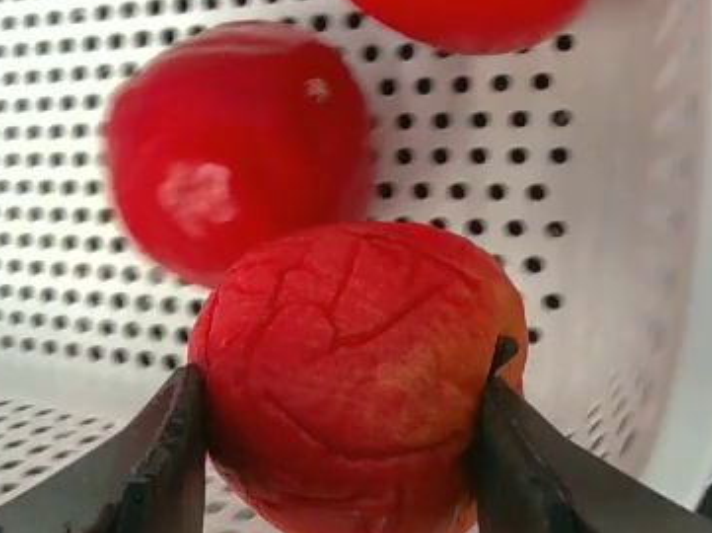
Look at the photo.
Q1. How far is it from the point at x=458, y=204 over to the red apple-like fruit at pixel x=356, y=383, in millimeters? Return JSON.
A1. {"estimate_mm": 123}

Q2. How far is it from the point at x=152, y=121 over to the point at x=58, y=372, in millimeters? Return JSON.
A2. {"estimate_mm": 145}

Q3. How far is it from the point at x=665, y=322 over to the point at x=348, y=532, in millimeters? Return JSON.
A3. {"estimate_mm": 73}

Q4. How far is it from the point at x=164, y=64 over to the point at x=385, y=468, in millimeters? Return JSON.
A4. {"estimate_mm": 134}

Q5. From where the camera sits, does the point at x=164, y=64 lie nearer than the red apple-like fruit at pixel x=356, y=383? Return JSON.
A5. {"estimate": false}

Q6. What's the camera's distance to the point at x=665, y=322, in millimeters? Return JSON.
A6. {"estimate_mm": 148}

